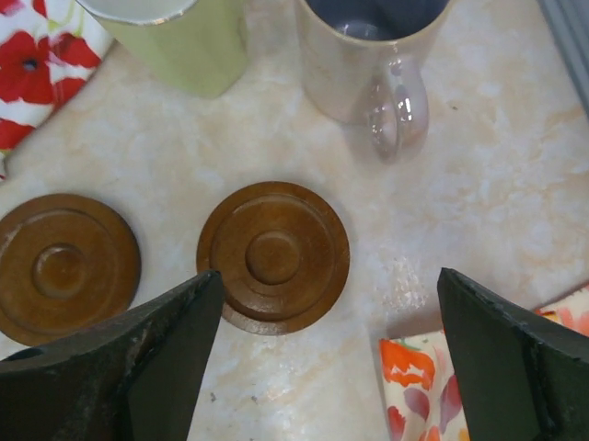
Someone directly in front of the camera, looking back at it, wants to face the pale-yellow mug near (184,36). Should they turn left or right?
right
Would moving the gripper left in the camera's view bring it closer to the pale-yellow mug near (184,36)?
yes
